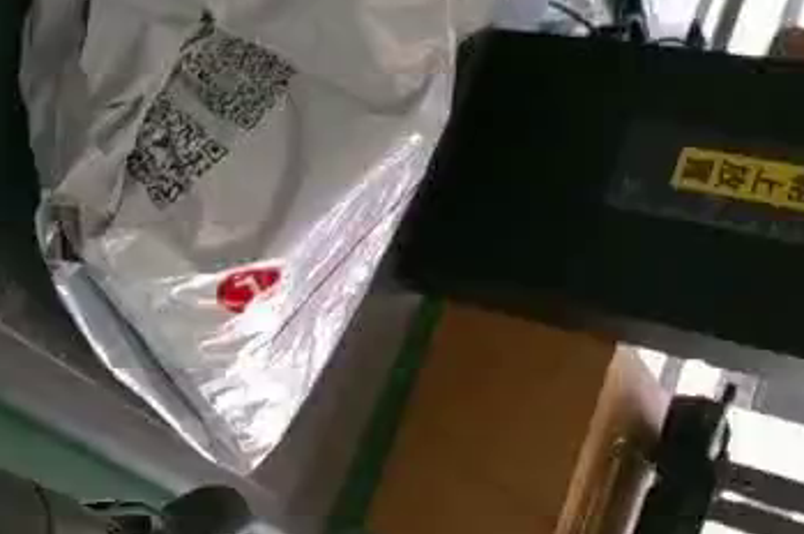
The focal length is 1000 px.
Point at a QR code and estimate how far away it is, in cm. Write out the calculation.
Location: (171, 157)
Edge pixels: (135, 179), (194, 121)
Size in pixels = sqrt((194 - 135)^2 + (179 - 121)^2) = 83 px
Physical size: about 2.3 cm
Distance = focal length * physical size / size in pixels = 1000 * 2.3 / 83 = 27.7 cm
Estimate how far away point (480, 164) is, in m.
0.491
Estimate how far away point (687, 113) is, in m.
0.459
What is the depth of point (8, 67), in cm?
27.5
